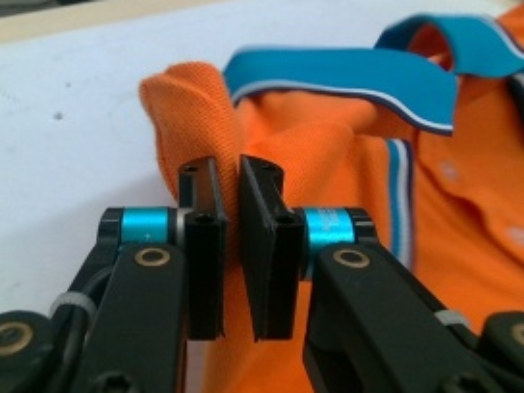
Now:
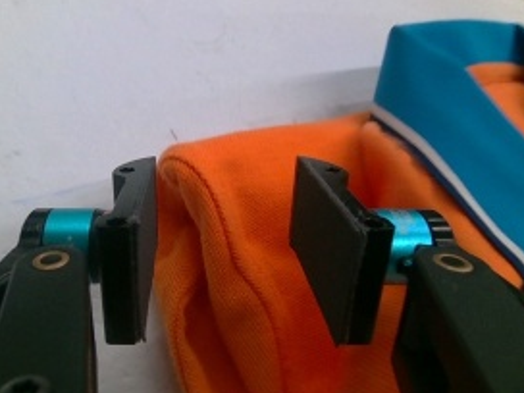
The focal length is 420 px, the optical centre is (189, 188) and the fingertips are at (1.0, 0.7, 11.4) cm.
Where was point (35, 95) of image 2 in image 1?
[30, 229]
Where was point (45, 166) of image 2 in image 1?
[40, 291]
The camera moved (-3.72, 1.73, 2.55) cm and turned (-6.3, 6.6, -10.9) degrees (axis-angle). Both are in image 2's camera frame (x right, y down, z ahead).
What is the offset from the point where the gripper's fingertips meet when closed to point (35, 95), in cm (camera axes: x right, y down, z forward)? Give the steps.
Match in image 1: (30, 229)
Lens distortion: small
Corrected for the turn = (30, 229) rotated by (6.3, -6.6, 10.9) degrees = (-28, 147)
Parallax in x = -28 − 35 = -63 px
Pixels from centre = -28 − 189 = -217 px
Depth = (focal length × move right − pixels from centre × move ahead) / parallax = (420 × (-3.72) − (-217) × 2.55) / (-63) = (-1562.4 − (-553.35)) / (-63) = -1009.05 / (-63) = 16.0 cm
Right of the camera = (x − centre x) × depth / focal length = (35 − 189) × 16.0 / 420 = -5.9 cm
Down from the camera = (y − centre y) × depth / focal length = (95 − 188) × 16.0 / 420 = -3.5 cm
From the fingertips = (right, down, depth) − fingertips = (-5.9, -3.5, 16.0) − (1.0, 0.7, 11.4) = (-6.9, -4.2, 4.6) cm
Between the fingers? no
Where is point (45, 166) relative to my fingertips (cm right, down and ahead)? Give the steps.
Match in image 1: (40, 291)
Lens distortion: small
Corrected for the turn = (40, 291) rotated by (6.3, -6.6, 10.9) degrees = (-27, 212)
Parallax in x = -27 − 45 = -72 px
Pixels from centre = -27 − 189 = -216 px
Depth = (focal length × move right − pixels from centre × move ahead) / parallax = (420 × (-3.72) − (-216) × 2.55) / (-72) = (-1562.4 − (-550.8)) / (-72) = -1011.6 / (-72) = 14.1 cm
Right of the camera = (x − centre x) × depth / focal length = (45 − 189) × 14.1 / 420 = -4.8 cm
Down from the camera = (y − centre y) × depth / focal length = (166 − 188) × 14.1 / 420 = -0.7 cm
From the fingertips = (right, down, depth) − fingertips = (-4.8, -0.7, 14.1) − (1.0, 0.7, 11.4) = (-5.8, -1.4, 2.7) cm
Between the fingers? no
